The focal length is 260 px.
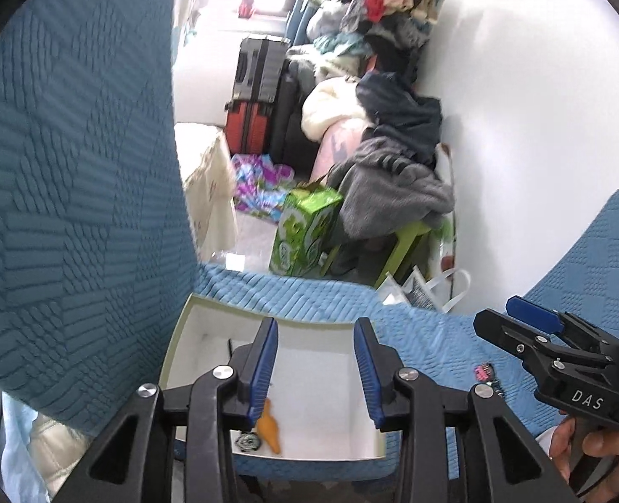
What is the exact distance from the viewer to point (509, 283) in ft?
1.918

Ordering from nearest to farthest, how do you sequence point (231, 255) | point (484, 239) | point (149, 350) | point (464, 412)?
point (464, 412), point (149, 350), point (484, 239), point (231, 255)

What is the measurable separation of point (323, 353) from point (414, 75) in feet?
4.694

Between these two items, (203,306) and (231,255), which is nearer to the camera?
(203,306)

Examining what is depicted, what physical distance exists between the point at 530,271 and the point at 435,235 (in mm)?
394

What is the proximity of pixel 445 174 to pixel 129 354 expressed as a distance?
1.071m

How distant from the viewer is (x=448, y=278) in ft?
2.683

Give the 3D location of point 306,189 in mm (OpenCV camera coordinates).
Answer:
(-11, -202, 834)

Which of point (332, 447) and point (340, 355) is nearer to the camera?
point (332, 447)

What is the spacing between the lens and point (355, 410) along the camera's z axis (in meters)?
0.300

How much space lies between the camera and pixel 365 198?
2.452 feet

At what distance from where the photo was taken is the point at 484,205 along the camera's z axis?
2.372ft

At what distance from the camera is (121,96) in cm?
15.7

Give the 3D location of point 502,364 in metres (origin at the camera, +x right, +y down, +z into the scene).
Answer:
(0.456, 0.264, 0.442)

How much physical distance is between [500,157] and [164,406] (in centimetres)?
96.1

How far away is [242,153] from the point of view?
145.9cm

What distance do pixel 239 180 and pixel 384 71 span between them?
0.955 m

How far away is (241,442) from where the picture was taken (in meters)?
0.254

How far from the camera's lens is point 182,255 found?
0.371m

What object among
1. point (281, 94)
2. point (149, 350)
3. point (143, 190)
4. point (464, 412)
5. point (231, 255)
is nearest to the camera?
point (464, 412)

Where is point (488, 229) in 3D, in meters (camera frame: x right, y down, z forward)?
(0.583, -0.075, 0.697)

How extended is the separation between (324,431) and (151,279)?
30.6 cm

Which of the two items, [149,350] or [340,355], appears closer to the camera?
[149,350]
